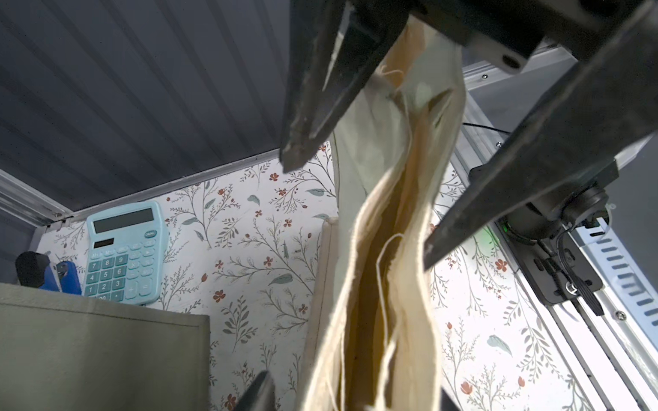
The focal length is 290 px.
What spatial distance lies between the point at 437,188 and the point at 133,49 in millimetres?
476

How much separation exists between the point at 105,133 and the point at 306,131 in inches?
21.12

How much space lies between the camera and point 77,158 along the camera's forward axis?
1.710 feet

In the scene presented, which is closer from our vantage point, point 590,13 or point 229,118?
point 590,13

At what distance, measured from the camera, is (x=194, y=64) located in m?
0.447

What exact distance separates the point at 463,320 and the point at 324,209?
23.9 cm

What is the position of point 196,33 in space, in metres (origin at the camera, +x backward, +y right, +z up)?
(-0.418, -0.177, 0.217)

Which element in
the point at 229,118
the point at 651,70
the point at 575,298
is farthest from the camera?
the point at 229,118

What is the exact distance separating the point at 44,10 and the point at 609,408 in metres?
0.739

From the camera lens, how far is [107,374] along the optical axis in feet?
0.833

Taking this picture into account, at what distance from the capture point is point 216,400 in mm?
336

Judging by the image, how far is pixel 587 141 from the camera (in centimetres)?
6.1

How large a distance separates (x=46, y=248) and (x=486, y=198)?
690 millimetres

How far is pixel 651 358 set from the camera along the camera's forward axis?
0.889 ft

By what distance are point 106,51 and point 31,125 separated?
175 millimetres

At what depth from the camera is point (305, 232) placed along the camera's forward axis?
1.425 ft

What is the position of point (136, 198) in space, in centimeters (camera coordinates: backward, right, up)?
(-58.0, -36.9, 1.1)

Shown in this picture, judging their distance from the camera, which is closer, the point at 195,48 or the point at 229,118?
the point at 195,48

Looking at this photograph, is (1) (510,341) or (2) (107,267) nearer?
(1) (510,341)

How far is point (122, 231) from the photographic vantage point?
1.521 ft

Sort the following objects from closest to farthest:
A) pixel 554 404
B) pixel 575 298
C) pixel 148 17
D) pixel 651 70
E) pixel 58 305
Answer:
1. pixel 651 70
2. pixel 58 305
3. pixel 554 404
4. pixel 575 298
5. pixel 148 17

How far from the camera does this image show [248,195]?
0.493 metres

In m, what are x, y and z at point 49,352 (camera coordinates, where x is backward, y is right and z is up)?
(-0.222, -0.209, -0.104)
